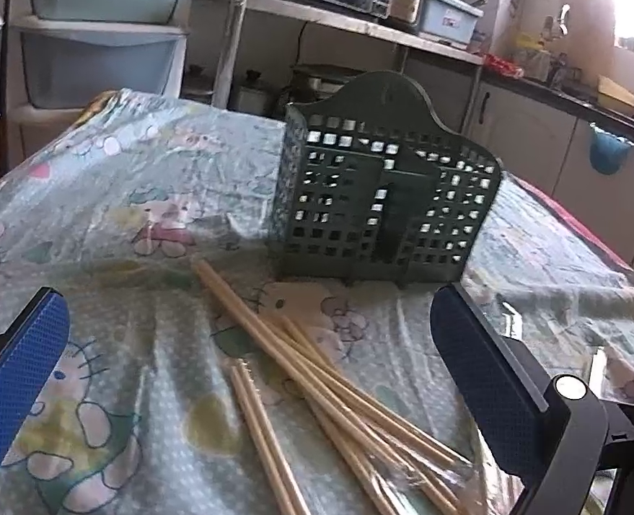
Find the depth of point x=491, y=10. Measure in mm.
I'd estimate 1653 mm.

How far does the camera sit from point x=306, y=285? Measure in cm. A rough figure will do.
33 cm, roughly.

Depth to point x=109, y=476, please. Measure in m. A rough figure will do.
Depth: 0.16 m.

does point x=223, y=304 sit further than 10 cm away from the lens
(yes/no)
yes

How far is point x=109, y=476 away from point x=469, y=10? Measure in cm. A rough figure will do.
About 165 cm, straight-line.

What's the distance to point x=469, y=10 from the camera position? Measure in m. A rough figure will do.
The depth is 1.35 m.

